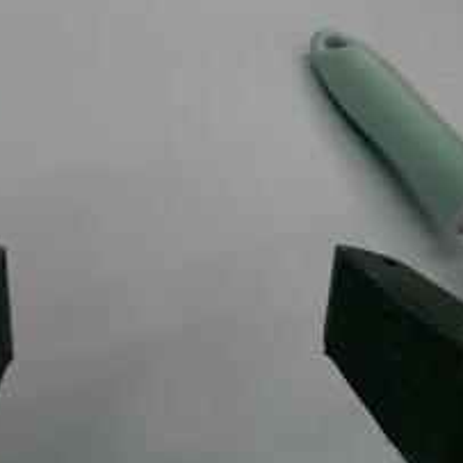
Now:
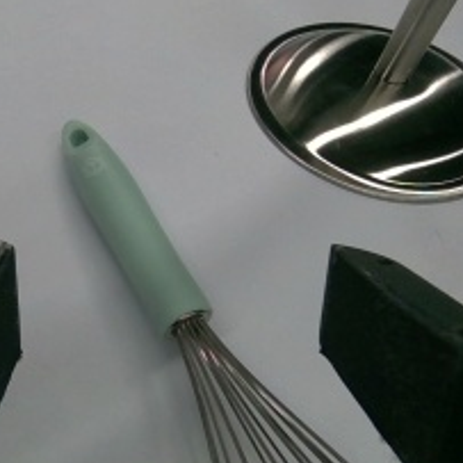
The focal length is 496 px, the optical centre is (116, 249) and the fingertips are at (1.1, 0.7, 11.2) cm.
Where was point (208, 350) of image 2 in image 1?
out of view
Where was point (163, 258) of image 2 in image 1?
[448, 147]
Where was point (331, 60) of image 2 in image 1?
out of view
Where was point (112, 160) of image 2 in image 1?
[379, 61]
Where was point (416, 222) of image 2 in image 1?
out of view
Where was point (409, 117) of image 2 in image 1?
out of view
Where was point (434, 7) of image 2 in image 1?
out of view
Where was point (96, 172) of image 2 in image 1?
[364, 68]
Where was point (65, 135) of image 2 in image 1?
[315, 41]
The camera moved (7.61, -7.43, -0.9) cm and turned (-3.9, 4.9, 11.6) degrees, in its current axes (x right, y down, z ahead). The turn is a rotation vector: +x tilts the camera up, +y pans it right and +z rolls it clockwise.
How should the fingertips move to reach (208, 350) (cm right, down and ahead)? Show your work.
Same point in image 1: out of view, so can't triangulate
Depth ≈ 18.0 cm
Right of the camera = (x - centre x) × depth / focal length = (208 - 116) × 18.0 / 496 = 3.3 cm
Down from the camera = (y - centre y) × depth / focal length = (350 - 249) × 18.0 / 496 = 3.7 cm
From the fingertips = (right, down, depth) - fingertips = (3.3, 3.7, 18.0) - (1.1, 0.7, 11.2) = (2.2, 3.0, 6.8) cm
If I closed now, would that point be between the fingertips? no
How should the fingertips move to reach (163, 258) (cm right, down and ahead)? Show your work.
Same point in image 1: (448, 147)
Lens distortion: small
With the camera's turn undone = (448, 147) rotated by (3.9, -4.9, -11.6) degrees = (367, 58)
Parallax in x = 367 - 163 = 204 px
Pixels from centre = 367 - 116 = 251 px
Depth = (focal length × move right - pixels from centre × move ahead) / parallax = (496 × 7.61 - 251 × (-0.9)) / 204 = (3774.56 - (-225.9)) / 204 = 4000.46 / 204 = 19.6 cm
Right of the camera = (x - centre x) × depth / focal length = (163 - 116) × 19.6 / 496 = 1.9 cm
Down from the camera = (y - centre y) × depth / focal length = (258 - 249) × 19.6 / 496 = 0.4 cm
From the fingertips = (right, down, depth) - fingertips = (1.9, 0.4, 19.6) - (1.1, 0.7, 11.2) = (0.8, -0.3, 8.4) cm
If I closed now, would that point be between the fingertips? no
